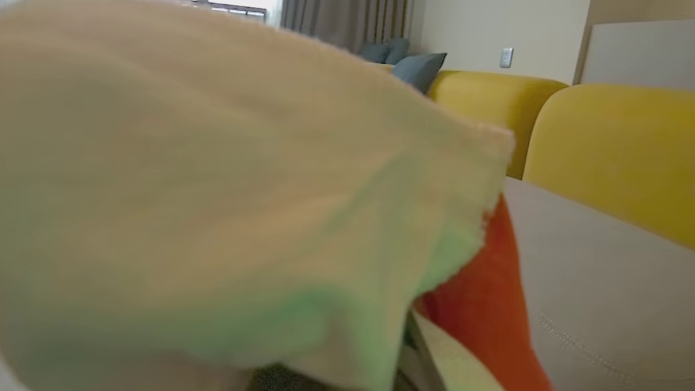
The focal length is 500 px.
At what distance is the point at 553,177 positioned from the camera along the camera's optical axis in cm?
146.8

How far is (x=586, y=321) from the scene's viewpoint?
686 mm

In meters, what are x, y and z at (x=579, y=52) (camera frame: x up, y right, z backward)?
(0.534, 0.866, -1.872)

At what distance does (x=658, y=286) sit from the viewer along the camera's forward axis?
80.0 centimetres

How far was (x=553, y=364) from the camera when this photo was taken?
62.3 centimetres

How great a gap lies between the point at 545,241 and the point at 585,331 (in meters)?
0.325

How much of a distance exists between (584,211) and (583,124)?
321 millimetres

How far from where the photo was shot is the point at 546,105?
5.191ft

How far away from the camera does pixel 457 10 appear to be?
281.1 centimetres

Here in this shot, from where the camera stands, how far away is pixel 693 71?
1.450 meters

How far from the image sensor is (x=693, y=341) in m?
0.651

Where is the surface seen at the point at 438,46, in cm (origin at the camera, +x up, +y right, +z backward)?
(89.6, 54.9, -301.9)
